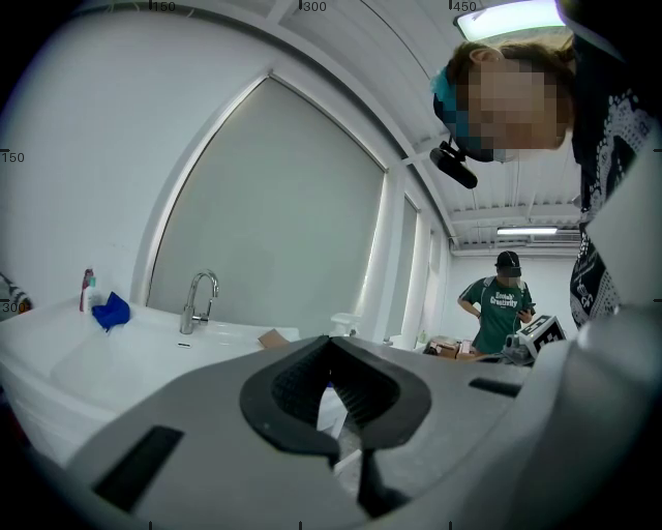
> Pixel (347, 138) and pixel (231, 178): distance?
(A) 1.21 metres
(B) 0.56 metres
(A) 1.21 metres
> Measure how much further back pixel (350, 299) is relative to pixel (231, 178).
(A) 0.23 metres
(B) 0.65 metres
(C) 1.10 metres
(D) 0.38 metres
(B) 0.65 metres
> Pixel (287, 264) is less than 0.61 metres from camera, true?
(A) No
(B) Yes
(A) No
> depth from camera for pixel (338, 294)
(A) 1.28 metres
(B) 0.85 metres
(A) 1.28 metres
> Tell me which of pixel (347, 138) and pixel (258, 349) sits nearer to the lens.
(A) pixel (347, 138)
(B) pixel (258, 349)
(B) pixel (258, 349)
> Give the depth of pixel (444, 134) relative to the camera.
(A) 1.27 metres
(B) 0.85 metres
(A) 1.27 metres
